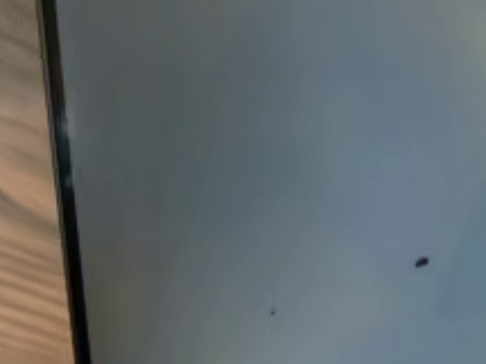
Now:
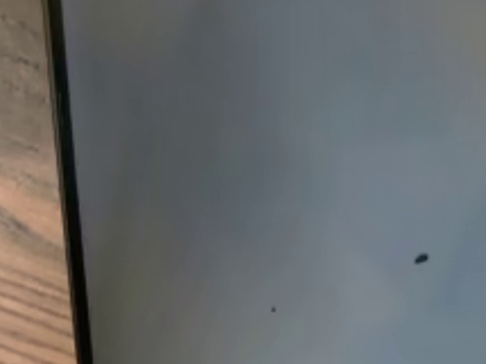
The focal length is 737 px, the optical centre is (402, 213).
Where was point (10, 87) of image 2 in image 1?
out of view
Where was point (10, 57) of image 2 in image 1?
out of view
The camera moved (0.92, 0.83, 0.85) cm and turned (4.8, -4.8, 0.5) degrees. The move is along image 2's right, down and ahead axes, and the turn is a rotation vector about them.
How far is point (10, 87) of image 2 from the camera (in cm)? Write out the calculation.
Match in image 1: out of view, so can't triangulate
Estimated depth ~ 14.4 cm
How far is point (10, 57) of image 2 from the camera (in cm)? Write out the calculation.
Match in image 1: out of view, so can't triangulate
Estimated depth ~ 14.0 cm
